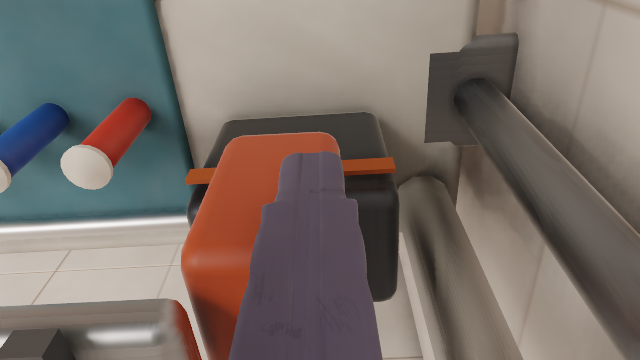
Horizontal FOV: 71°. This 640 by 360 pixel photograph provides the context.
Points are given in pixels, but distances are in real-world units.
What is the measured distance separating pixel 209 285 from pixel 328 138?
9.7 centimetres

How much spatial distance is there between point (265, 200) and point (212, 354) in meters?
0.065

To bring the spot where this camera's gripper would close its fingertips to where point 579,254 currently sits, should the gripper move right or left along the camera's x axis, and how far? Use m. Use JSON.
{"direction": "right", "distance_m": 0.119}

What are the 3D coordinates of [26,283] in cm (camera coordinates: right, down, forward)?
(-73.2, 25.8, 112.0)

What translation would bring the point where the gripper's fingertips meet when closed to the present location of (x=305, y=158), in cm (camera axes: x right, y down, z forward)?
(-0.2, -0.5, -0.9)

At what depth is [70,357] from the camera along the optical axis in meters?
0.140

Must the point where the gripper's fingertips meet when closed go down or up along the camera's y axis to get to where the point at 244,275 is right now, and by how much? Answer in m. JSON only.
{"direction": "down", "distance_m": 0.036}

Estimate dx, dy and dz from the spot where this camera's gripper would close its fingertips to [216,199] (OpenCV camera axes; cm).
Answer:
(-3.9, 1.1, 1.2)

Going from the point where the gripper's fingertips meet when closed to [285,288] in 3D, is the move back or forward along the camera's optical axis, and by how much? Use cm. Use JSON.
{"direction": "back", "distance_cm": 7.3}

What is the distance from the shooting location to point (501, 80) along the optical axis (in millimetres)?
372

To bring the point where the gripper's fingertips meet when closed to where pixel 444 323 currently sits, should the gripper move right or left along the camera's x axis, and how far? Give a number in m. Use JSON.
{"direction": "right", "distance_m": 0.082}

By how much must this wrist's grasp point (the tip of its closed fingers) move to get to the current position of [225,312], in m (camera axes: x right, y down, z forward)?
(-0.032, 0.051, -0.003)

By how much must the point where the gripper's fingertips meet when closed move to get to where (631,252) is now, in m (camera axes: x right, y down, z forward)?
(0.132, 0.033, 0.018)

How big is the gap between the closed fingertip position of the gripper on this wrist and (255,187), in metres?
0.030

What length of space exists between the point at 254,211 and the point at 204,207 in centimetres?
2.2

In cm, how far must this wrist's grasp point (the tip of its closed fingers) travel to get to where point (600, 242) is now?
13.1

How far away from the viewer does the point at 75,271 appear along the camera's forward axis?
1.147m

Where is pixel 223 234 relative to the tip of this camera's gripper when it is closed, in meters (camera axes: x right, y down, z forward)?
(-0.032, 0.022, -0.008)

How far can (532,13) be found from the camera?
1.085ft

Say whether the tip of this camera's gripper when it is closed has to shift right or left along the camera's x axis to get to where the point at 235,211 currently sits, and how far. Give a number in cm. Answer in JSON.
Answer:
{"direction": "left", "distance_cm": 3.0}
